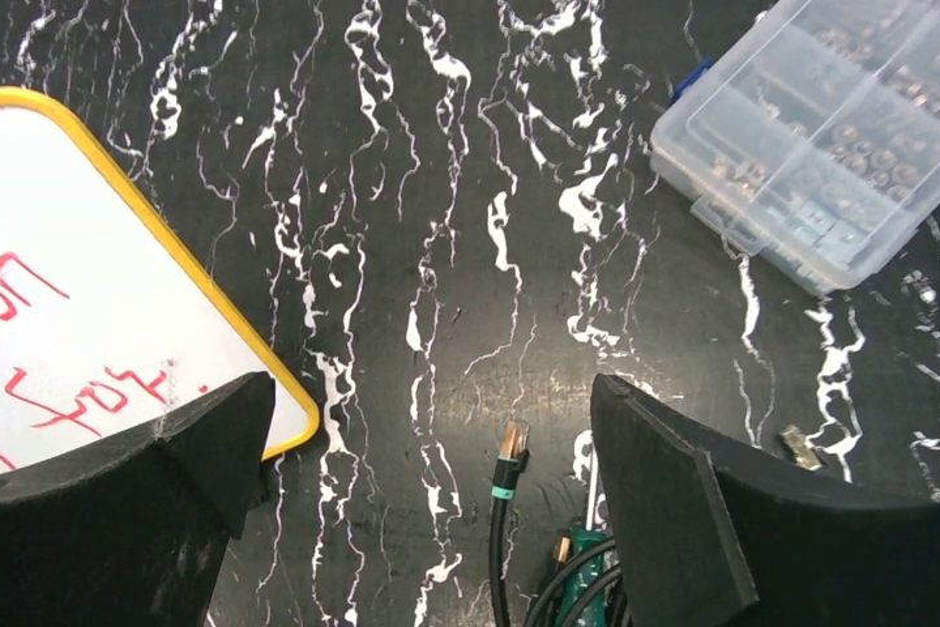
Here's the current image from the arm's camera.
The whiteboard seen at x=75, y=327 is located 19.2 cm from the end effector's fingertips.
